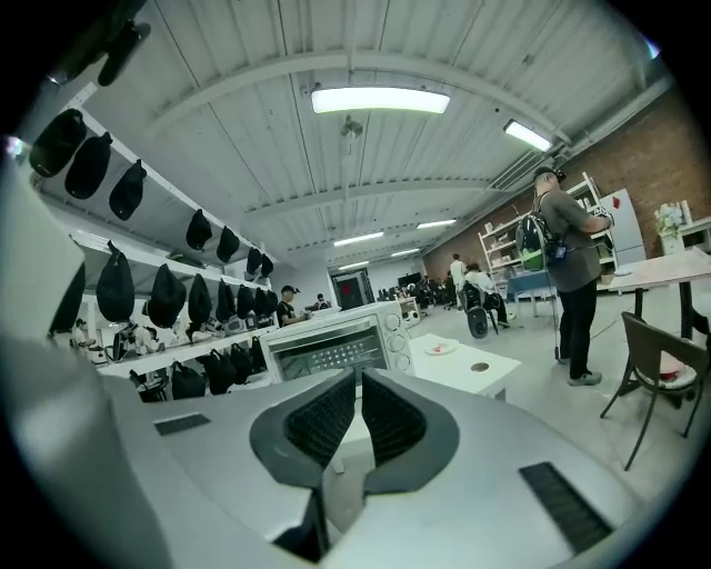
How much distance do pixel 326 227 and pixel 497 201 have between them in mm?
4589

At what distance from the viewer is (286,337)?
1.451ft

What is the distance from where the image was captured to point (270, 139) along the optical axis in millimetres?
1322

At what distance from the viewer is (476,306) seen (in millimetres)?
2195

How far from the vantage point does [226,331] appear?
4.214 ft

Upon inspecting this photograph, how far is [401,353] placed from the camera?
455 mm

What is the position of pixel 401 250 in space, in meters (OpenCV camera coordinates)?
(1.272, -1.039, 4.862)

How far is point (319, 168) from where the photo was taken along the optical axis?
6.468 ft

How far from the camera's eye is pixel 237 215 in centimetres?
221.9

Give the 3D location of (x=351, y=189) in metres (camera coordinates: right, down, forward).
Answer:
(-0.123, -1.590, 2.551)

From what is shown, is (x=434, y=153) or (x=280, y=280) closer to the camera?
(x=434, y=153)

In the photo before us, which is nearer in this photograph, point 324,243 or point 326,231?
point 326,231

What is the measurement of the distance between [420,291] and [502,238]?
105.58 inches

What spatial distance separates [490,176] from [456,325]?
11.295 feet

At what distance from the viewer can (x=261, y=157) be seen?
149.9 centimetres

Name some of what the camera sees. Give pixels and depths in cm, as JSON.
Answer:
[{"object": "toaster oven", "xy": [333, 345], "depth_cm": 46.9}]

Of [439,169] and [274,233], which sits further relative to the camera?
[274,233]

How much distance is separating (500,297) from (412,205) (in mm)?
2684
